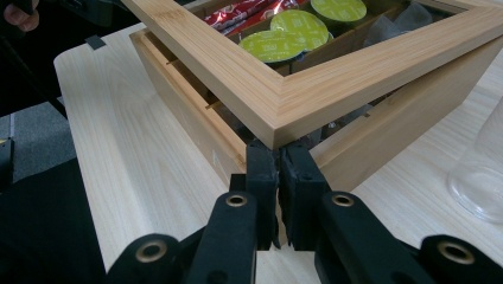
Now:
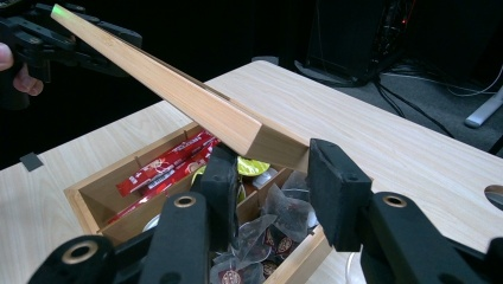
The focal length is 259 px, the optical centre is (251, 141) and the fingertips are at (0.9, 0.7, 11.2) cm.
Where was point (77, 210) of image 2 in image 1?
[144, 48]
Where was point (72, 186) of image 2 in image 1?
[137, 32]
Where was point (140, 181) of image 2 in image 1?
[211, 24]
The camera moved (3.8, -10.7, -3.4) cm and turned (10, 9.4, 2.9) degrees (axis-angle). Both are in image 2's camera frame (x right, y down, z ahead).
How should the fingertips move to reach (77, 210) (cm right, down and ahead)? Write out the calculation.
In image 1: (144, 48)
Lens distortion: small
Without the rotation = (144, 48) rotated by (-10, -9.4, -2.9) degrees = (93, 98)
Shift in y = 98 - 210 = -112 px
Pixels from centre = 98 - 141 = -43 px
Depth = (focal length · move down - pixels from centre · move ahead) / shift = (259 · (-10.7) - (-43) · (-3.4)) / (-112) = (-2771.3 - 146.2) / (-112) = -2917.5 / (-112) = 26.0 cm
Right of the camera ≈ -17.6 cm
Down from the camera ≈ 7.0 cm
Offset = (right, down, depth) - fingertips = (-17.6, 7.0, 26.0) - (0.9, 0.7, 11.2) = (-18.5, 6.3, 14.8) cm
Would closing now pinch that exact spot? no
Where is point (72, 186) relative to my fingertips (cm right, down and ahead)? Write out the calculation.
In image 1: (137, 32)
Lens distortion: small
Without the rotation = (137, 32) rotated by (-10, -9.4, -2.9) degrees = (86, 82)
Shift in y = 82 - 186 = -104 px
Pixels from centre = 82 - 141 = -59 px
Depth = (focal length · move down - pixels from centre · move ahead) / shift = (259 · (-10.7) - (-59) · (-3.4)) / (-104) = (-2771.3 - 200.6) / (-104) = -2971.9 / (-104) = 28.6 cm
Right of the camera = (x - centre x) · depth / focal length = (72 - 251) · 28.6 / 259 = -19.8 cm
Down from the camera = (y - centre y) · depth / focal length = (186 - 141) · 28.6 / 259 = 5.0 cm
Offset = (right, down, depth) - fingertips = (-19.8, 5.0, 28.6) - (0.9, 0.7, 11.2) = (-20.7, 4.3, 17.4) cm
Would closing now pinch that exact spot? no
